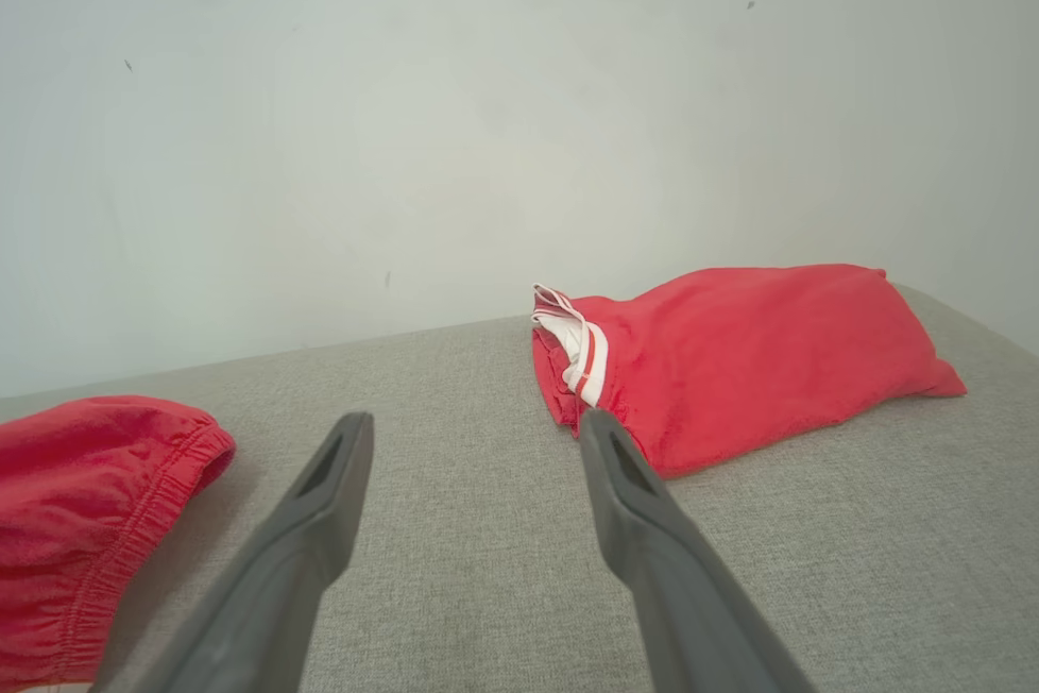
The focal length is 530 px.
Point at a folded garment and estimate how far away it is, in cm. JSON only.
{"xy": [741, 341], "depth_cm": 27.8}
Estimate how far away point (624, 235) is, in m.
0.53
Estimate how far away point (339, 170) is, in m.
0.50
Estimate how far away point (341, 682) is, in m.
0.18
